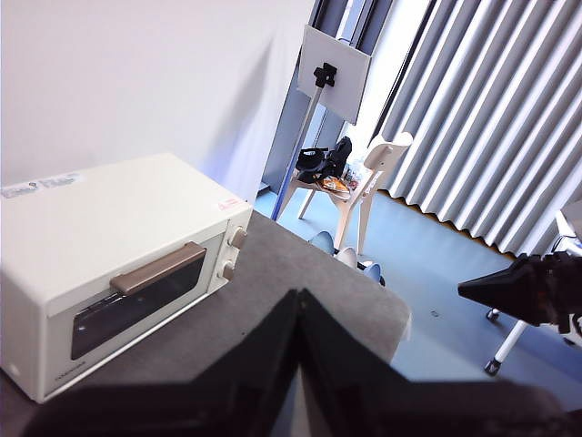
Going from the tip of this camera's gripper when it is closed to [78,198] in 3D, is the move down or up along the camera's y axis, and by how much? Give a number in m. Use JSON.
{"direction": "up", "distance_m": 0.059}

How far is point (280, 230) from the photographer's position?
3.449ft

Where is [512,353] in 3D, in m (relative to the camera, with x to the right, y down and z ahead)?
(1.174, 0.735, 2.273)

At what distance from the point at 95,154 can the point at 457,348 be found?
6.430 feet

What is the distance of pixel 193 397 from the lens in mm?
55

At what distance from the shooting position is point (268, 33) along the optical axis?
4.249ft

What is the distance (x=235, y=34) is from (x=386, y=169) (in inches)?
42.41

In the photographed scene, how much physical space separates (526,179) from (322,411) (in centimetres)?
332.4

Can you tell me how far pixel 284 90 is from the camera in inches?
60.63

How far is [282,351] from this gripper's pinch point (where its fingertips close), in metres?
0.032

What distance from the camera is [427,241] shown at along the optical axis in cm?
309.0

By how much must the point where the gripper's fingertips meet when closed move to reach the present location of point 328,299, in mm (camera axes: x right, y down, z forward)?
(66, 142, 767)

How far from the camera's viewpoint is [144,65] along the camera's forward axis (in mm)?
937

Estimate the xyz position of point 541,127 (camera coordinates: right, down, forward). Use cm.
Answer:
(164.4, -62.3, 280.2)

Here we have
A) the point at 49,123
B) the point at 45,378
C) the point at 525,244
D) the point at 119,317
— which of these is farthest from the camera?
the point at 525,244

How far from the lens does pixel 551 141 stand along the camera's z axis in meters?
2.802

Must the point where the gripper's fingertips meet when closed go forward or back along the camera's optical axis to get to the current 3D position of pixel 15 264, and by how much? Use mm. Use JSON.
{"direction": "forward", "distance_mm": 321}

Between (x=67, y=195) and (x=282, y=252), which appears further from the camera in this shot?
(x=282, y=252)

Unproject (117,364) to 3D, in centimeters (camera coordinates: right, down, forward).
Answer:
(-26.2, 21.2, 60.5)

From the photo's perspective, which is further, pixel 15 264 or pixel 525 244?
pixel 525 244

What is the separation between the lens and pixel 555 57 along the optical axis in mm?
2620

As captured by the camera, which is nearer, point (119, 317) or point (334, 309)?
point (119, 317)

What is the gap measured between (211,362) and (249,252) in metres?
0.315

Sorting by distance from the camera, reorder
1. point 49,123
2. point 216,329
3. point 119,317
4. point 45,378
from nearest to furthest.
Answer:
point 45,378 < point 119,317 < point 216,329 < point 49,123

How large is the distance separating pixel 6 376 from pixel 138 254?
25.4cm

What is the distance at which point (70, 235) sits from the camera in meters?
0.501

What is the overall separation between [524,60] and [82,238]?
2.997 metres
